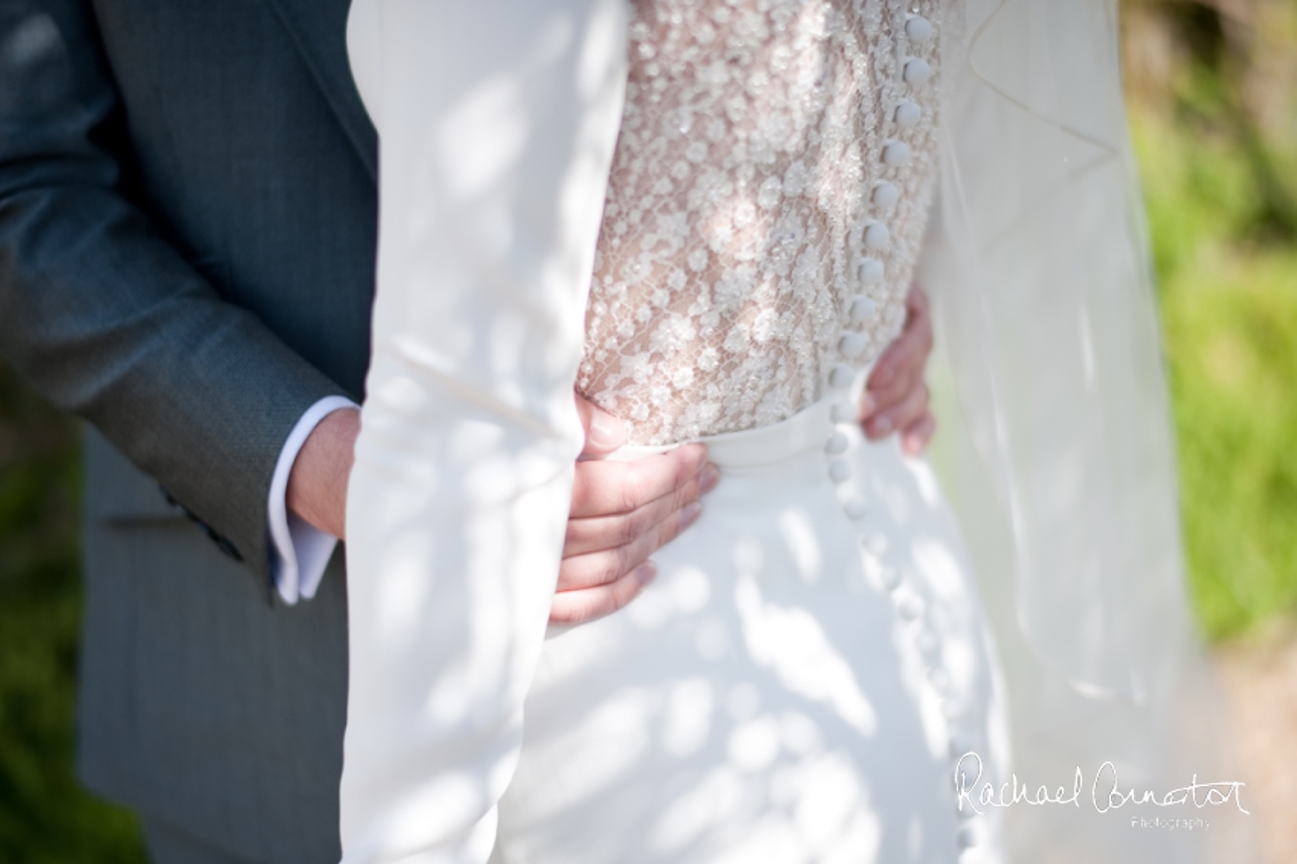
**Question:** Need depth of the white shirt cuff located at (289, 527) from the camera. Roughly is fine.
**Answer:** 71 cm

